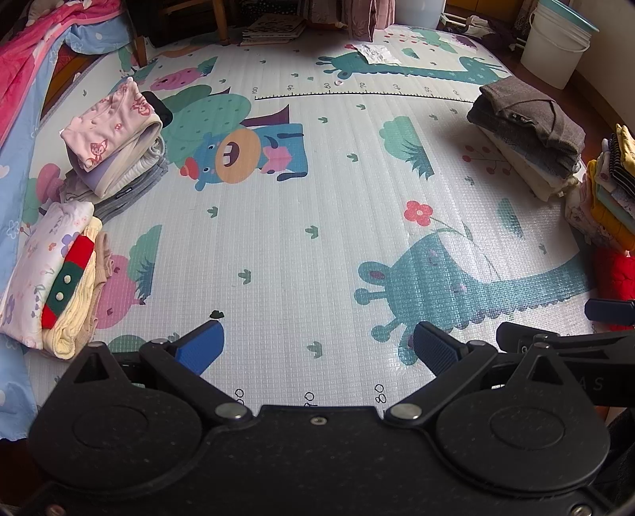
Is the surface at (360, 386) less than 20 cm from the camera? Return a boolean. False
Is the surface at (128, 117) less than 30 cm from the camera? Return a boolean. False
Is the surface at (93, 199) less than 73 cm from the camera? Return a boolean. True
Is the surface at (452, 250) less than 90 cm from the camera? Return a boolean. True
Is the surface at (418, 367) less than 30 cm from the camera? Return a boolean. False
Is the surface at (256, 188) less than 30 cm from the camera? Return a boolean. False
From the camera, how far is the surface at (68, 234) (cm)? 36 cm
